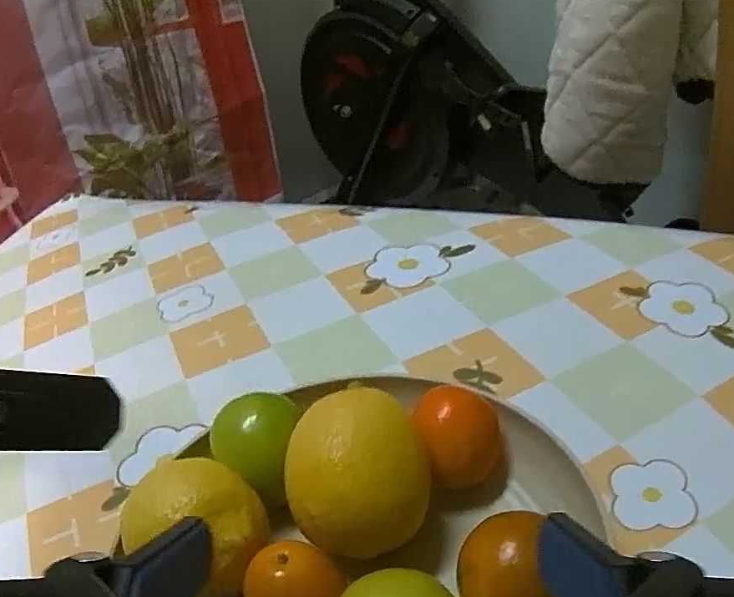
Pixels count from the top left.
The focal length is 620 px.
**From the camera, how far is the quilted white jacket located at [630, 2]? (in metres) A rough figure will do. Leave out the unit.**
0.59

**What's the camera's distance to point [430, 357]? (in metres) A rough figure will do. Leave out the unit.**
0.33

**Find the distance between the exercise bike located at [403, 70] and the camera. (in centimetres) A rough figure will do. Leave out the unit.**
115

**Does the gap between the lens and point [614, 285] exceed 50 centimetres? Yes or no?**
No.

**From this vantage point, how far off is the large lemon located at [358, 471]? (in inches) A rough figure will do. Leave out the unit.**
8

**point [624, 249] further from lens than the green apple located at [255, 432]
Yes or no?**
Yes.

